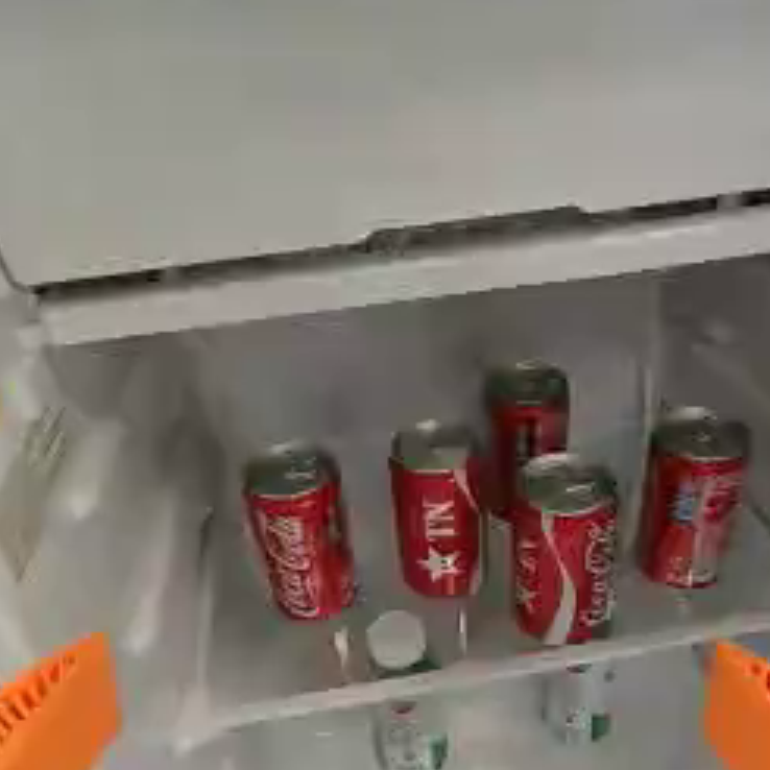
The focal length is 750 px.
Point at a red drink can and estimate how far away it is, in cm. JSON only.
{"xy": [436, 518], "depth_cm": 44.3}
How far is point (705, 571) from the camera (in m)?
0.464
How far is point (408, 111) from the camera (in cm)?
24.8
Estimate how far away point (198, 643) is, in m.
0.471
